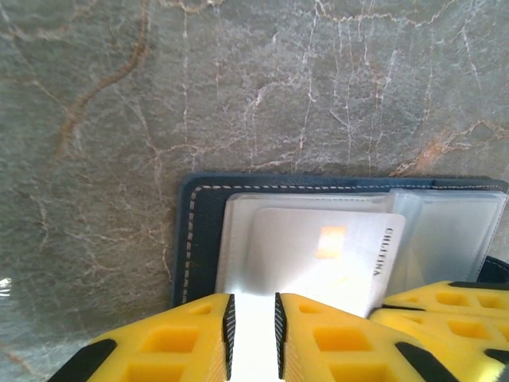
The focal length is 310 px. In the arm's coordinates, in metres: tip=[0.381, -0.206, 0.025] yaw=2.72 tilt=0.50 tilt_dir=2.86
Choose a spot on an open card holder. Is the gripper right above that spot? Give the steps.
Open card holder: pixel (199, 231)
Where the gripper would land: (249, 300)
Error right in the image ~ -0.013 m
Error up in the image ~ 0.026 m
Image right, in the arm's axes = (cos(yaw), sin(yaw)) = (cos(2.72), sin(2.72)) = (-0.912, 0.409)
Image up, in the arm's axes = (-sin(yaw), cos(yaw)) = (-0.409, -0.912)
Move = error right * image right + error up * image up = -0.013 * (-0.912, 0.409) + 0.026 * (-0.409, -0.912) = (0.001, -0.029) m
New position = tip + move = (0.381, -0.206) + (0.001, -0.029) = (0.382, -0.235) m
Distance to move = sqrt(0.001**2 + (-0.029)**2) = 0.029 m
Lined up (within 0.02 m)? 0.029 >= 0.02, so no
